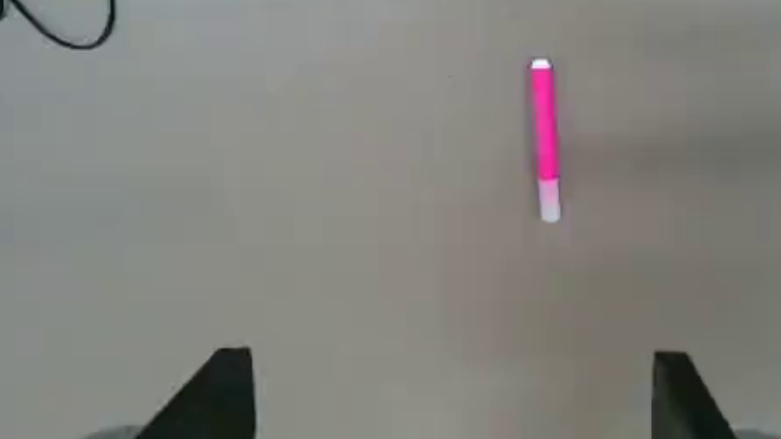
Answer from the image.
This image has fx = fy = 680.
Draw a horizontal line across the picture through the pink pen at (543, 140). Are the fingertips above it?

No.

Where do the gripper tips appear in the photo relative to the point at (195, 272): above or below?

The gripper tips appear below the point at (195, 272) in the photo.

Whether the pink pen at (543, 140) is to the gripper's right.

yes

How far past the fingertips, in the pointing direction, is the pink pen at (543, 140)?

Around 39.5 cm forward.

